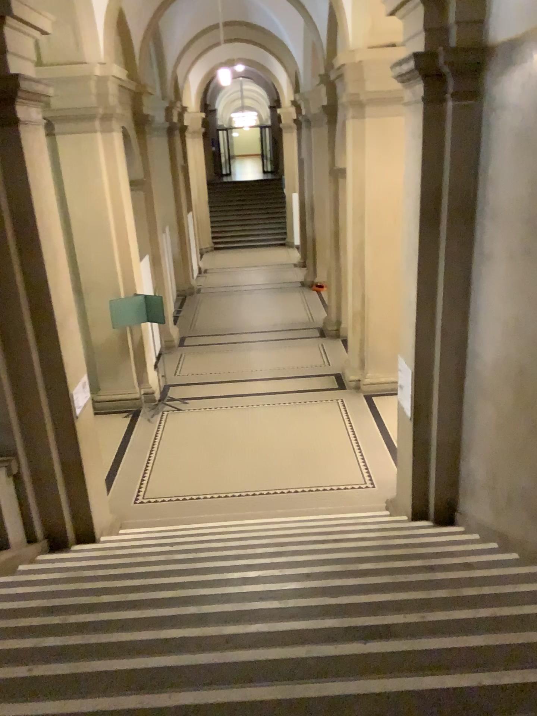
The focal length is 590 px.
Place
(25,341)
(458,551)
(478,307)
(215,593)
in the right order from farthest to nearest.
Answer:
(25,341), (478,307), (458,551), (215,593)

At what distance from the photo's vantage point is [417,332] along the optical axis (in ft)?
15.4

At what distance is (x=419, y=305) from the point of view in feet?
15.1

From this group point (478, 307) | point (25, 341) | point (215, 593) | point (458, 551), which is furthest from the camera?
point (25, 341)

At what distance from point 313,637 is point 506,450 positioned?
1898 millimetres

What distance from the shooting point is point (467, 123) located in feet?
13.3

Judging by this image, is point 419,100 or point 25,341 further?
point 25,341

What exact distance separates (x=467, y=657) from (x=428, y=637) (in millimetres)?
226

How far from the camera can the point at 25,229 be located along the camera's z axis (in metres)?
4.51

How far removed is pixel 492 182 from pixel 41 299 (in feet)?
11.2

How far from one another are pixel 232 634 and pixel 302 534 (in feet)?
7.41

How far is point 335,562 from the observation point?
3.82m

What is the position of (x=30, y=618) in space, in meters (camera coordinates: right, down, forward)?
(-1.23, 1.40, 3.09)

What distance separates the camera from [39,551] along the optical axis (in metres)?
4.80

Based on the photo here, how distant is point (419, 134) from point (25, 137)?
10.3 feet

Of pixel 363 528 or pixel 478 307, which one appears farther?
pixel 363 528

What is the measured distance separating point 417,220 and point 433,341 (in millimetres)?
941

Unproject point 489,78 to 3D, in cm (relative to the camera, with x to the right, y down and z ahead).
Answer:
(140, -172, 374)

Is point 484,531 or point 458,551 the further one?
point 484,531

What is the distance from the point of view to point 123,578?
3752mm

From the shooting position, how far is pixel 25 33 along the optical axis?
4328 millimetres

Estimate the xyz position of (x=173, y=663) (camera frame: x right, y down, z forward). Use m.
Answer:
(-0.37, 1.23, 2.32)

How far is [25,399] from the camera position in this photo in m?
4.71
